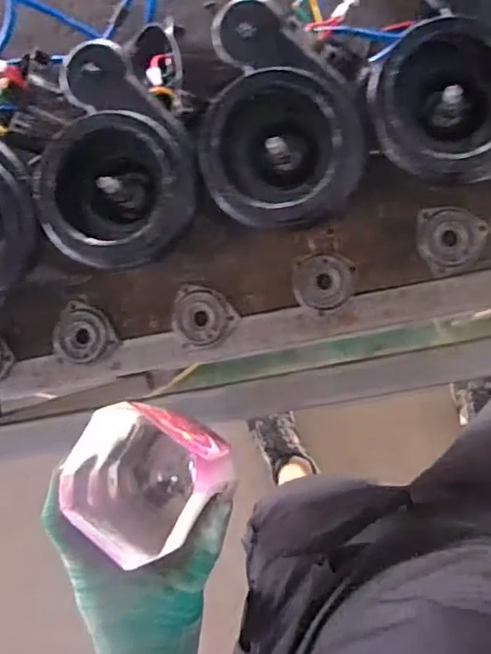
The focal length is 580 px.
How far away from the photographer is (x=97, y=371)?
66.9 cm

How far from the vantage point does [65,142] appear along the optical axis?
437mm

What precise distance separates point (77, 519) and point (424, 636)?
21.5 cm

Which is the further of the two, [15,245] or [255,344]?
[255,344]

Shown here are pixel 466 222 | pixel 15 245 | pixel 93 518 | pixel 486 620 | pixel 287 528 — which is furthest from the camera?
pixel 287 528

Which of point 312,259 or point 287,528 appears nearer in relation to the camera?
point 312,259

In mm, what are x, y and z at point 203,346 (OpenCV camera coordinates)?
(-38, 16, 601)

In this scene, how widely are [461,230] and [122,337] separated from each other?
36.4 centimetres

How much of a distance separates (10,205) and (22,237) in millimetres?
25

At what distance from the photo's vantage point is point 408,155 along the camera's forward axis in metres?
0.374

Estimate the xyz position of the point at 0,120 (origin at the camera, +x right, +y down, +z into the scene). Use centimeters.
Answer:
(-22.0, -19.2, 54.1)

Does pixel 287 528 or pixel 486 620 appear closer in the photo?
pixel 486 620

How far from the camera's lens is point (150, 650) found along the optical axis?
38.9cm

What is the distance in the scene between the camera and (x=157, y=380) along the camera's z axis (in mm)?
1329

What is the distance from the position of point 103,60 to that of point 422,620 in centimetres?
43.0

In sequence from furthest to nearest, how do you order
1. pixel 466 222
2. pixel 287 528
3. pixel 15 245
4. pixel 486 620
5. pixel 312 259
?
pixel 287 528
pixel 312 259
pixel 466 222
pixel 15 245
pixel 486 620

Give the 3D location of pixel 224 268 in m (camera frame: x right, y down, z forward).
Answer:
(-0.018, -0.063, 0.593)

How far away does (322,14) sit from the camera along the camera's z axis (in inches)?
20.92

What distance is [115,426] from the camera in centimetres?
42.8

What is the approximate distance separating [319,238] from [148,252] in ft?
0.705

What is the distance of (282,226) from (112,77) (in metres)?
0.171

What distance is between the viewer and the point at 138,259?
433mm

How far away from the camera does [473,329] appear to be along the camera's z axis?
1.149 meters
